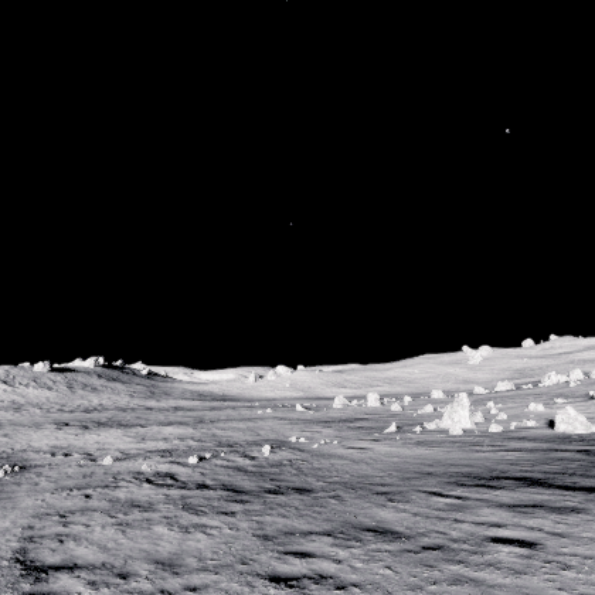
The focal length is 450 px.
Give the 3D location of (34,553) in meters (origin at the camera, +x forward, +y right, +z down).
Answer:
(7.98, -4.98, 4.88)

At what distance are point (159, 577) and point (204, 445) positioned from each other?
650 inches

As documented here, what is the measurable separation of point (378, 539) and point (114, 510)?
667 centimetres

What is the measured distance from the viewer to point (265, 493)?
12.3 metres

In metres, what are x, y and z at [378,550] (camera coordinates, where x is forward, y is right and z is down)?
(7.90, 1.36, 4.44)

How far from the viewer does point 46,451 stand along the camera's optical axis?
2286cm

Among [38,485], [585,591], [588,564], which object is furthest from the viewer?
[38,485]

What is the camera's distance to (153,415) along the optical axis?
138ft

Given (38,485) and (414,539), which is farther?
(38,485)

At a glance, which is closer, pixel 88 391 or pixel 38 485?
pixel 38 485

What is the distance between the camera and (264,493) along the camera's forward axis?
1227 centimetres

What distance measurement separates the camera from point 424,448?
64.8 feet

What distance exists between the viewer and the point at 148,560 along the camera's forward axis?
755 cm

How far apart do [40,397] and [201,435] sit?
49.0m

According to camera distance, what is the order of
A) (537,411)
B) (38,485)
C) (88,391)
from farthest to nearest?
(88,391)
(537,411)
(38,485)

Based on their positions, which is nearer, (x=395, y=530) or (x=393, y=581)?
(x=393, y=581)

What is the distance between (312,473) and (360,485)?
2.29 m

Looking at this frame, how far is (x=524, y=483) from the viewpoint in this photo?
41.8 ft

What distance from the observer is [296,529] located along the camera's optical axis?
9140mm

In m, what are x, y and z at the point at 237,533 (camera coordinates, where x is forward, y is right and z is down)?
(8.93, -1.25, 4.82)

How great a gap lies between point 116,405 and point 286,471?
153 feet

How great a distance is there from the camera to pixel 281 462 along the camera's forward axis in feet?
56.3

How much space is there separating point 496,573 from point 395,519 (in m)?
2.99
